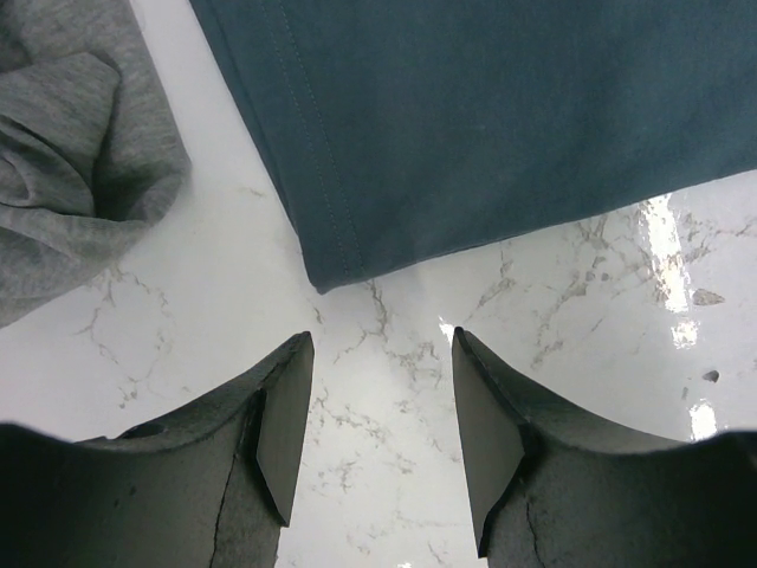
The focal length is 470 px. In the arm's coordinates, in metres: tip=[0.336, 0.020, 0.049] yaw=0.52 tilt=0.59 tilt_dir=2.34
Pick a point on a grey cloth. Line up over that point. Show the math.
Grey cloth: at (92, 159)
Going straight down, the gripper lands at: (397, 302)
Gap right in the image ~ -0.107 m
Gap up in the image ~ 0.057 m
Image right, in the arm's axes = (cos(yaw), sin(yaw)) = (cos(0.52), sin(0.52)) = (0.868, 0.497)
Image up, in the arm's axes = (-sin(yaw), cos(yaw)) = (-0.497, 0.868)
Move = gap right * image right + gap up * image up = -0.107 * (0.868, 0.497) + 0.057 * (-0.497, 0.868) = (-0.121, -0.004) m
Goal = tip + move = (0.336, 0.020) + (-0.121, -0.004) = (0.215, 0.016) m
Length of the move = sqrt((-0.121)**2 + (-0.004)**2) = 0.121 m
Lined up before the move (within 0.02 m)? 0.121 >= 0.02, so no
